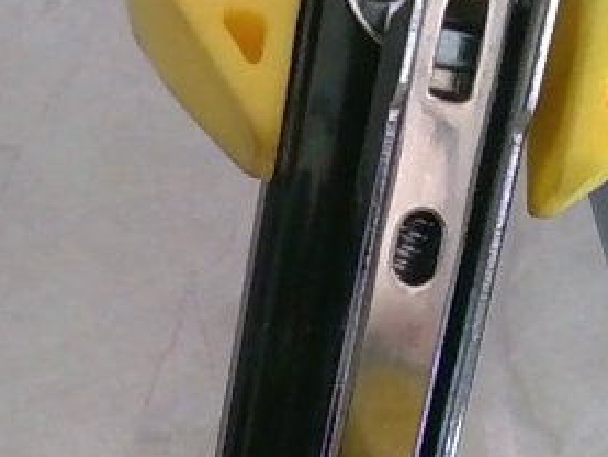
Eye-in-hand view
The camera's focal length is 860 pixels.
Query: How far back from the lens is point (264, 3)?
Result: Point (264, 3) lies at roughly 4 inches from the camera.
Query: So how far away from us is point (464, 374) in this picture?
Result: Measured from the camera, point (464, 374) is 4 inches away.
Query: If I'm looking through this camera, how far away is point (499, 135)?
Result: Point (499, 135) has a depth from the camera of 4 inches.
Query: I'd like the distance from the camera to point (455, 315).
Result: The distance between the lens and point (455, 315) is 4 inches.
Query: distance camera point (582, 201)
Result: Relative to the camera, point (582, 201) sits at a depth of 14 inches.
